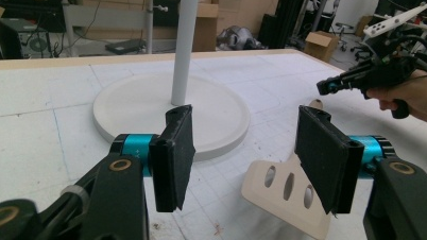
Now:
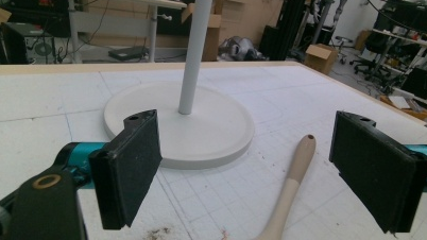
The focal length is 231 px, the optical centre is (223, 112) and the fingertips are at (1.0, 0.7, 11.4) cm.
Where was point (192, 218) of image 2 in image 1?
[184, 212]
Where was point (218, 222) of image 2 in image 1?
[211, 216]
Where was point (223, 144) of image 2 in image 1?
[217, 136]
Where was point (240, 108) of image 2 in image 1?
[236, 98]
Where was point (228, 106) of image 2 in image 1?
[224, 96]
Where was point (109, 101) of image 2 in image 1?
[99, 94]
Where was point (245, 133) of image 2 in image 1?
[241, 123]
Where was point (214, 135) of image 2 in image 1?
[207, 126]
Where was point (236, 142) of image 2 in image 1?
[231, 133]
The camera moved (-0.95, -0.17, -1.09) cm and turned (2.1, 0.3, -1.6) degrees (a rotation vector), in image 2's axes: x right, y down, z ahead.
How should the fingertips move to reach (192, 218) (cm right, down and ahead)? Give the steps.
In image 1: (184, 212)
Lens distortion: small
With the camera's turn undone = (184, 212) rotated by (-2.1, -0.3, 1.6) degrees = (179, 221)
Disparity in x = 179 - 192 = -13 px
Pixels from centre = 179 - 223 = -44 px
Depth = (focal length · move right - pixels from centre · move ahead) / disparity = (231 · (-0.95) - (-44) · (-1.09)) / (-13) = (-219.45 - 47.96) / (-13) = -267.41 / (-13) = 20.6 cm
Right of the camera = (x - centre x) · depth / focal length = (192 - 223) · 20.6 / 231 = -2.8 cm
Down from the camera = (y - centre y) · depth / focal length = (218 - 112) · 20.6 / 231 = 9.5 cm
Offset = (right, down, depth) - fingertips = (-2.8, 9.5, 20.6) - (1.0, 0.7, 11.4) = (-3.8, 8.8, 9.2) cm
Between the fingers? no
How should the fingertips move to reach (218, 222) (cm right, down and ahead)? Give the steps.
In image 1: (211, 216)
Lens distortion: small
With the camera's turn undone = (211, 216) rotated by (-2.1, -0.3, 1.6) degrees = (206, 226)
Disparity in x = 206 - 218 = -12 px
Pixels from centre = 206 - 223 = -17 px
Depth = (focal length · move right - pixels from centre · move ahead) / disparity = (231 · (-0.95) - (-17) · (-1.09)) / (-12) = (-219.45 - 18.53) / (-12) = -237.98 / (-12) = 19.8 cm
Right of the camera = (x - centre x) · depth / focal length = (218 - 223) · 19.8 / 231 = -0.4 cm
Down from the camera = (y - centre y) · depth / focal length = (222 - 112) · 19.8 / 231 = 9.4 cm
Offset = (right, down, depth) - fingertips = (-0.4, 9.4, 19.8) - (1.0, 0.7, 11.4) = (-1.4, 8.7, 8.4) cm
Between the fingers? no
